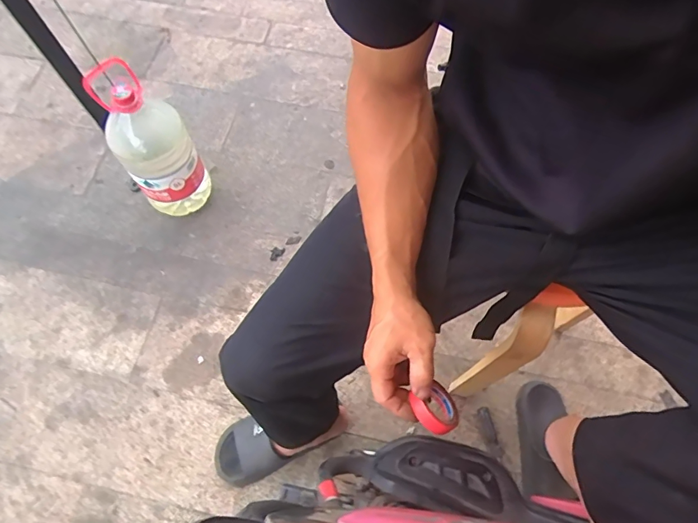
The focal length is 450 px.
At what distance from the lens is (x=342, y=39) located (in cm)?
136.1

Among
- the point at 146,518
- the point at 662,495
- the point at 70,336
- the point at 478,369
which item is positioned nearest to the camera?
the point at 662,495

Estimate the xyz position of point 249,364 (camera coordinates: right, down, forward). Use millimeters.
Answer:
(-111, 115, 504)

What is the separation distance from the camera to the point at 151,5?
1407 mm

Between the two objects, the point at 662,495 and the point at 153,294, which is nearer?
the point at 662,495

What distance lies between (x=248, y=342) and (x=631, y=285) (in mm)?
389

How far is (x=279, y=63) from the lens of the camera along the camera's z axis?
4.202 feet

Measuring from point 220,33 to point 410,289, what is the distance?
121.3cm

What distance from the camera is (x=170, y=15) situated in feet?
4.507

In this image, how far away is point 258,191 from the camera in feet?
3.671

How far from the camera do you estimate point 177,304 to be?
98.2cm

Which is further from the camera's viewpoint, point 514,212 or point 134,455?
point 134,455

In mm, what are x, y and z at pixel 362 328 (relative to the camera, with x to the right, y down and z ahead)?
(15, 75, 503)

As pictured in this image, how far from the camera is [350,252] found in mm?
501

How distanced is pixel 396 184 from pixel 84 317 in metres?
0.815

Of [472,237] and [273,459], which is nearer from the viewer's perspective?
[472,237]

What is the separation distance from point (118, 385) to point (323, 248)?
2.112 ft

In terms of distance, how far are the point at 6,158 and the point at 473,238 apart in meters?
1.098

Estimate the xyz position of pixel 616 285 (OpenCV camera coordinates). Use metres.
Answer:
(0.237, 0.022, 0.399)

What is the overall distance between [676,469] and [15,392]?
106.7 centimetres

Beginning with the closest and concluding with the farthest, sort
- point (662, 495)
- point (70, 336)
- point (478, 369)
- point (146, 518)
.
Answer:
point (662, 495)
point (478, 369)
point (146, 518)
point (70, 336)

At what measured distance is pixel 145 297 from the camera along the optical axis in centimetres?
98.9

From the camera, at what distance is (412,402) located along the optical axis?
0.455 meters
